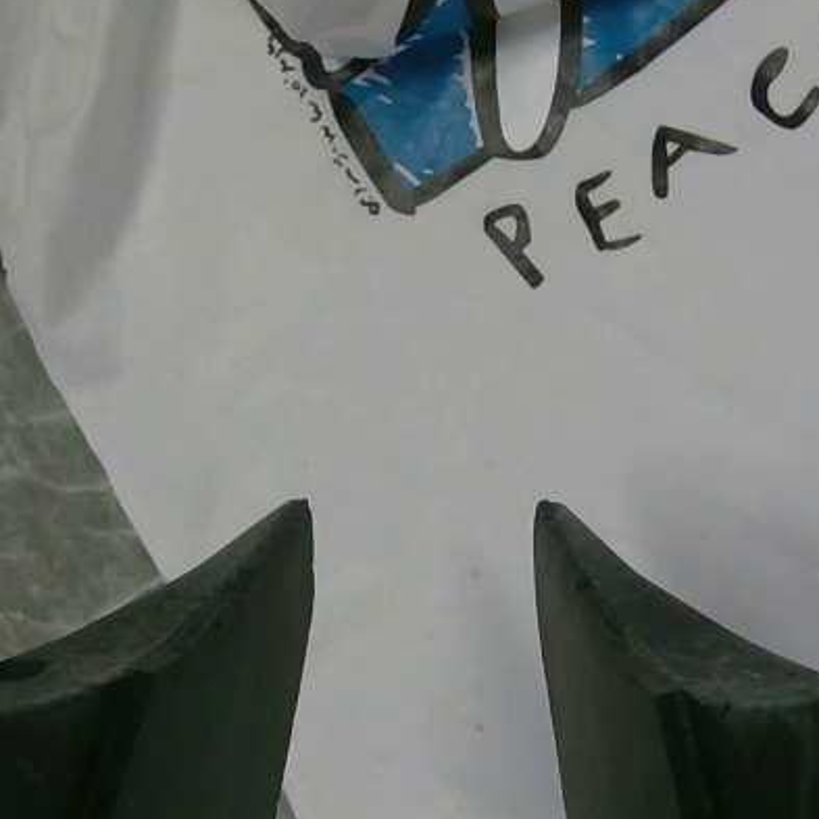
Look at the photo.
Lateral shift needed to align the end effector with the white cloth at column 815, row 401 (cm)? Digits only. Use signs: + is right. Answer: 11.5
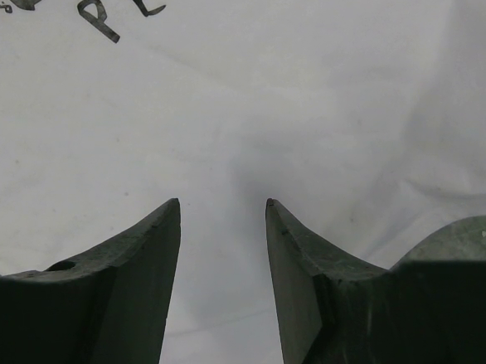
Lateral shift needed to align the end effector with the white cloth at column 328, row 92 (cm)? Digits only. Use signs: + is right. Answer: 6.7
